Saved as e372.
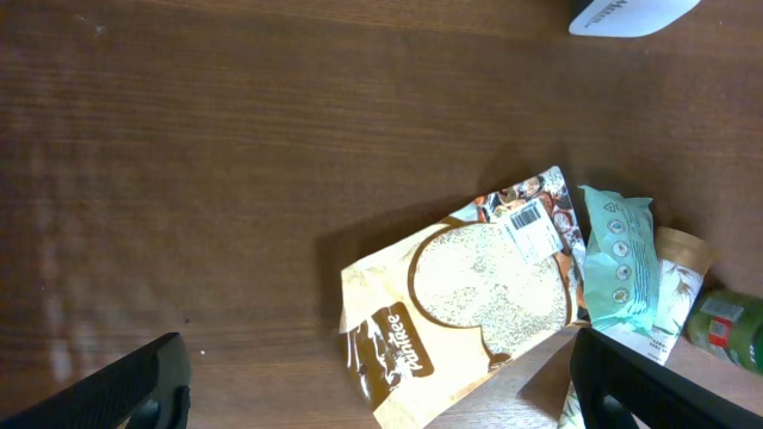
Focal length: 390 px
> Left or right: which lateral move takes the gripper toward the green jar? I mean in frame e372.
right
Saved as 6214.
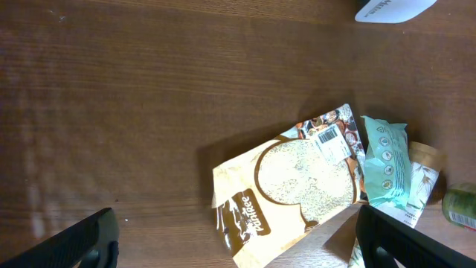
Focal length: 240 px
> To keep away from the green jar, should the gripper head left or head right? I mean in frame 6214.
left
